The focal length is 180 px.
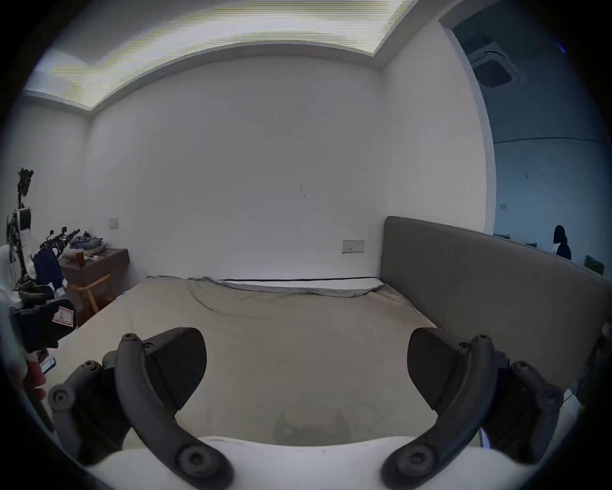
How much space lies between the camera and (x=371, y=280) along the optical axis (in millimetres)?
1314

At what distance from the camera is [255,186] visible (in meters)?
1.123

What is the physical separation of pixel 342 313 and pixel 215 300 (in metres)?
0.743

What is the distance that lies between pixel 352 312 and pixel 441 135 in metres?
1.231

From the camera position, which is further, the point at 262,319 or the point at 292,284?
the point at 292,284

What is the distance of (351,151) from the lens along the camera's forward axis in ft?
3.627

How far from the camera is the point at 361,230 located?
4.117 ft

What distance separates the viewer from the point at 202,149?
1.023 meters

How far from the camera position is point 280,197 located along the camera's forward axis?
1155 mm

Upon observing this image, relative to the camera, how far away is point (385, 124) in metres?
1.053

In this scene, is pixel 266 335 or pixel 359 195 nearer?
pixel 266 335

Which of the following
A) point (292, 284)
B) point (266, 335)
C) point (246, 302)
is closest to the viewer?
point (266, 335)

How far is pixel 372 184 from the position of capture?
1.171 meters

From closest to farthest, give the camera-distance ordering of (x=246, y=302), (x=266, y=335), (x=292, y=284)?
(x=266, y=335) < (x=246, y=302) < (x=292, y=284)

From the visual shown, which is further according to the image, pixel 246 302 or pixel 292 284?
pixel 292 284

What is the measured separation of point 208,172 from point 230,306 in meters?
0.889

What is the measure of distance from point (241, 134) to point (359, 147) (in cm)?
80.7

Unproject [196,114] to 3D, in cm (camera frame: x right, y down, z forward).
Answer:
(-80.1, -96.4, 94.1)

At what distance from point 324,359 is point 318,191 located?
97.1cm

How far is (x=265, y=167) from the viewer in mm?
1099

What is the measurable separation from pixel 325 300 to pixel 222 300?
0.615 m

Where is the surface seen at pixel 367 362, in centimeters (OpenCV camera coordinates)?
(23.5, 44.3, 57.1)

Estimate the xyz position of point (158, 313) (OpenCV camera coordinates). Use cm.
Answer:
(-81.9, 37.6, 74.2)
